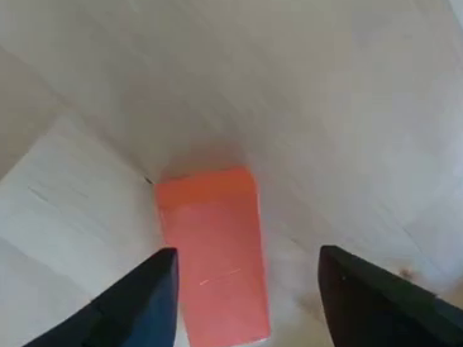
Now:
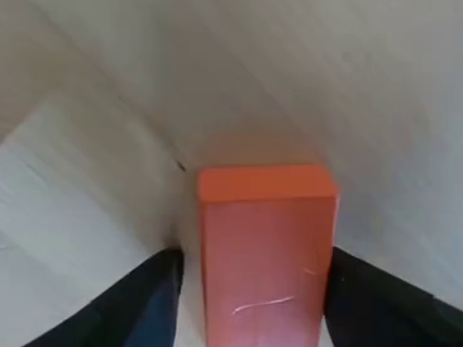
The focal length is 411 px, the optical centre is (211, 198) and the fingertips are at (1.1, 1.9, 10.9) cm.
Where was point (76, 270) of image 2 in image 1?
[73, 269]
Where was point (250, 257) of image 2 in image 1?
[203, 242]
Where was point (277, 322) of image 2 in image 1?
[233, 290]
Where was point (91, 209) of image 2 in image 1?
[81, 219]
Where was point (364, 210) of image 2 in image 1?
[284, 199]
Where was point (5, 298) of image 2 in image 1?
[14, 297]
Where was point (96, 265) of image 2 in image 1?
[89, 263]
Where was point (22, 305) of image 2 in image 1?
[28, 302]
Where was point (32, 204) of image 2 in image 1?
[33, 219]
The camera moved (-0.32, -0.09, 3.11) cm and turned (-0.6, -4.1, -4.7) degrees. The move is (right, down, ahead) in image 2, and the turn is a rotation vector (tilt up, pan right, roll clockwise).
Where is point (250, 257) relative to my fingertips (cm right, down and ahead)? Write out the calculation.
In image 1: (203, 242)
Lens distortion: small
With the camera's turn undone = (203, 242) rotated by (0.6, 4.1, 4.7) degrees = (229, 238)
Parallax in x = 229 − 250 = -21 px
Pixels from centre = 229 − 211 = 18 px
Depth = (focal length × move right − pixels from centre × move ahead) / parallax = (411 × (-0.32) − 18 × 3.11) / (-21) = (-131.52 − 55.98) / (-21) = -187.5 / (-21) = 8.9 cm
Right of the camera = (x − centre x) × depth / focal length = (250 − 211) × 8.9 / 411 = 0.8 cm
Down from the camera = (y − centre y) × depth / focal length = (257 − 198) × 8.9 / 411 = 1.3 cm
Offset = (right, down, depth) − fingertips = (0.8, 1.3, 8.9) − (1.1, 1.9, 10.9) = (-0.3, -0.6, -2.0) cm
Between the fingers? maybe
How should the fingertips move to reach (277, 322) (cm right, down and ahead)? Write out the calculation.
In image 1: (233, 290)
Lens distortion: small
With the camera's turn undone = (233, 290) rotated by (0.6, 4.1, 4.7) degrees = (255, 289)
Parallax in y = 289 − 322 = -33 px
Pixels from centre = 289 − 198 = 91 px
Depth = (focal length × move down − pixels from centre × move ahead) / parallax = (411 × (-0.09) − 91 × 3.11) / (-33) = (-36.99 − 283.01) / (-33) = -320 / (-33) = 9.7 cm
Right of the camera = (x − centre x) × depth / focal length = (277 − 211) × 9.7 / 411 = 1.6 cm
Down from the camera = (y − centre y) × depth / focal length = (322 − 198) × 9.7 / 411 = 2.9 cm
Offset = (right, down, depth) − fingertips = (1.6, 2.9, 9.7) − (1.1, 1.9, 10.9) = (0.5, 1.0, -1.2) cm
Between the fingers? yes
